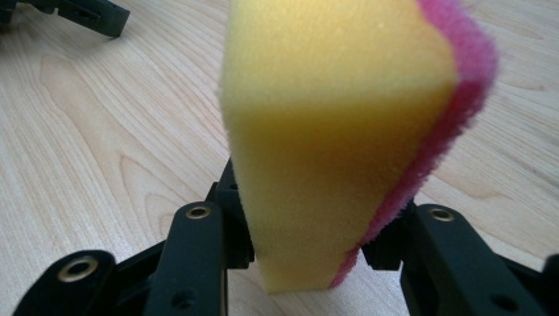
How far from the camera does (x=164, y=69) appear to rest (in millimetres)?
200

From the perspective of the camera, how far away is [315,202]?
0.048 metres

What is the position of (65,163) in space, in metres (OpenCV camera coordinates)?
(-0.117, 0.003, 0.156)

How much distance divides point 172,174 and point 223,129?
3.8 cm

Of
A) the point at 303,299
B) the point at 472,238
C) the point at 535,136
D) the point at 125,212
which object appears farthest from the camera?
the point at 535,136

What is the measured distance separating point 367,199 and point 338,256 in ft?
0.093

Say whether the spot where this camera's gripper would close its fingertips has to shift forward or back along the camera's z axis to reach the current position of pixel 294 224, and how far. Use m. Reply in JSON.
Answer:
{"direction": "back", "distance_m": 0.057}

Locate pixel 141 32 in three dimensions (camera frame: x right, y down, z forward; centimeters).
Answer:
(-11.0, -10.1, 22.8)

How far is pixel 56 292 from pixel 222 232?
0.031 meters

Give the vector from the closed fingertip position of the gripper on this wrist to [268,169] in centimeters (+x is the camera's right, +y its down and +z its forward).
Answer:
(-1.0, -0.5, -7.1)

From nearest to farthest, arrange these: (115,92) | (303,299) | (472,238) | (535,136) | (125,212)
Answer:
(472,238), (303,299), (125,212), (535,136), (115,92)

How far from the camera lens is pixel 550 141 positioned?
0.159 metres

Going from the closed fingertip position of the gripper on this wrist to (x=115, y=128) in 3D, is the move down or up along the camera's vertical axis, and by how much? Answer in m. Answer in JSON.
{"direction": "up", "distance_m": 0.024}

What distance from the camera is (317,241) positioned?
61 mm

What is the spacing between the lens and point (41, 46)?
219 mm

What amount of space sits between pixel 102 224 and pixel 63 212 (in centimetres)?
2.2

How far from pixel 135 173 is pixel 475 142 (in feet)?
0.612

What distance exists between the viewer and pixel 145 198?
0.143 m

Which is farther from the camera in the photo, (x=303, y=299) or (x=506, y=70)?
(x=506, y=70)

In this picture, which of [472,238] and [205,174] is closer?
[472,238]

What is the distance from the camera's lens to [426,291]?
66 millimetres

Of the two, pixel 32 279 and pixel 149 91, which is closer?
pixel 32 279

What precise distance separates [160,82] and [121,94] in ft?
0.083

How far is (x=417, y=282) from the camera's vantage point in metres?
0.069

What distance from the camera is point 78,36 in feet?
0.743

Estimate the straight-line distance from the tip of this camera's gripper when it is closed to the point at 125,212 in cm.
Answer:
9.0

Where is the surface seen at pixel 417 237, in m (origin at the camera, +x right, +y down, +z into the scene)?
(0.033, 0.019, 0.069)
